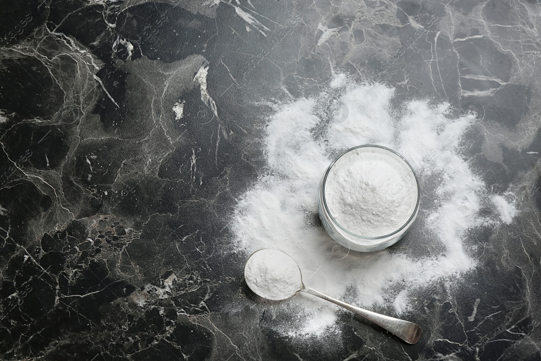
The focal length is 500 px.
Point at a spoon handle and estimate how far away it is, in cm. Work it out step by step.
Location: (376, 318)
Opposite edges: (302, 288), (420, 336)
Size in pixels = √((420 − 302)² + (336 − 288)²) = 127 px
True size ≈ 10.1 cm
Distance = focal length × true size ÷ size in pixels = 500 × 10.1 ÷ 127 = 39.8 cm
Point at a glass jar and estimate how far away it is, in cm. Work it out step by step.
Location: (359, 239)
Opposite edges: (346, 246), (393, 151)
Size in pixels = √((393 − 346)² + (246 − 151)²) = 106 px
True size ≈ 8.3 cm
Distance = focal length × true size ÷ size in pixels = 500 × 8.3 ÷ 106 = 39.2 cm
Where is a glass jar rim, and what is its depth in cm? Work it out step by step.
Location: (380, 148)
Opposite edges: (323, 177), (419, 204)
Size in pixels = √((419 − 323)² + (204 − 177)²) = 100 px
True size ≈ 7.7 cm
Distance = focal length × true size ÷ size in pixels = 500 × 7.7 ÷ 100 = 38.5 cm
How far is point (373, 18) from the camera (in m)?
0.441
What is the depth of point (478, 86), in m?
0.432
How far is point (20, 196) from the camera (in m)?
0.430
